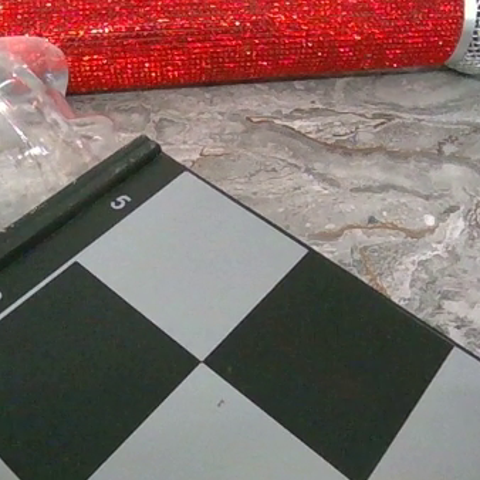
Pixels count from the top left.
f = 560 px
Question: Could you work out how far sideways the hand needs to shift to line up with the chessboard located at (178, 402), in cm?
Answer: left 1.1

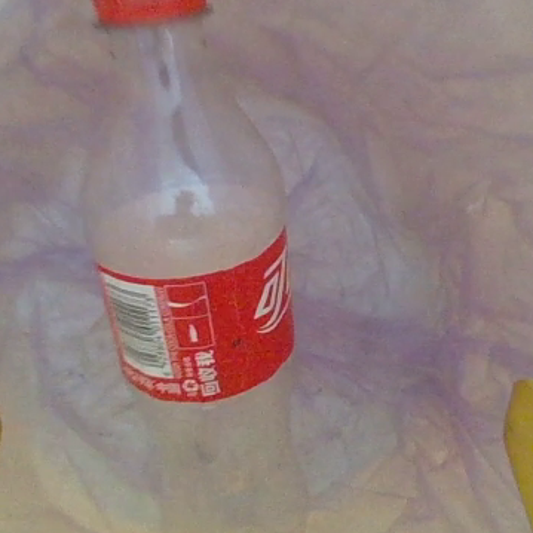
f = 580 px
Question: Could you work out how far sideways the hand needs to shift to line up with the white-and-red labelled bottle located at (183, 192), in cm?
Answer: left 1.8

